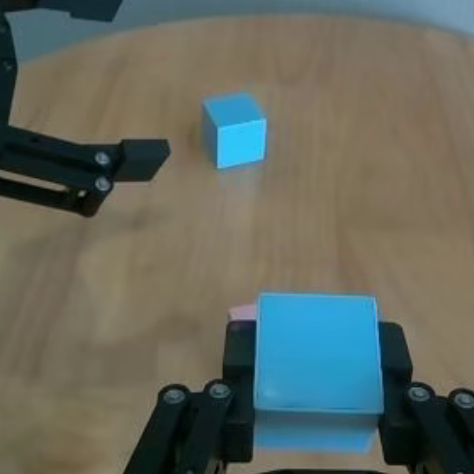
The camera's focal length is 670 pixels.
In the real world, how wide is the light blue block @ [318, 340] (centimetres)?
2.7 cm
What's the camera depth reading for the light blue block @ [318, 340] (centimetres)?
15.0 cm
